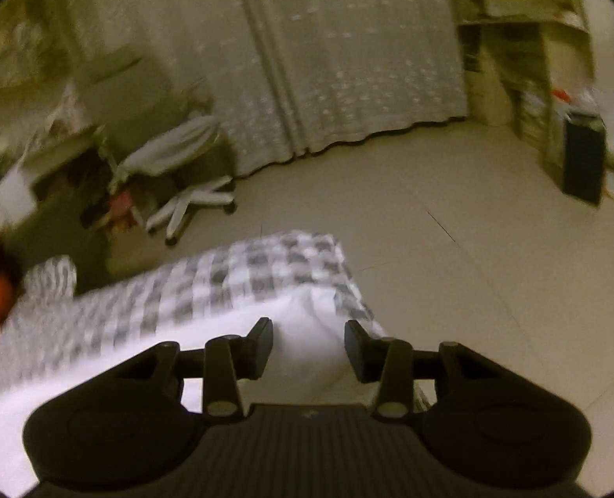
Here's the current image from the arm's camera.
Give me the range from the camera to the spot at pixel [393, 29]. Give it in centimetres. 125.3 centimetres
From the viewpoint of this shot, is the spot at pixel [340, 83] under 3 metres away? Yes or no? yes
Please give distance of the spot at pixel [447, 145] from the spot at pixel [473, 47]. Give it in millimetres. 726 millimetres
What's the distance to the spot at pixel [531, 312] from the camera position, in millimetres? 521 millimetres
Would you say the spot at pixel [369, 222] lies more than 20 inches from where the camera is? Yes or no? yes
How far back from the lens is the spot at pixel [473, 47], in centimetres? 123.4 centimetres
